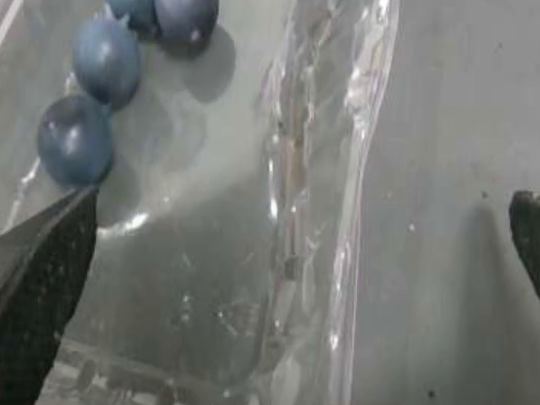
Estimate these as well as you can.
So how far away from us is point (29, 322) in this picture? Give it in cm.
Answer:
8.5 cm
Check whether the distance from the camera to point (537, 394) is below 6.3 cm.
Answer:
No
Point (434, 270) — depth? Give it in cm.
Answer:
12.3 cm
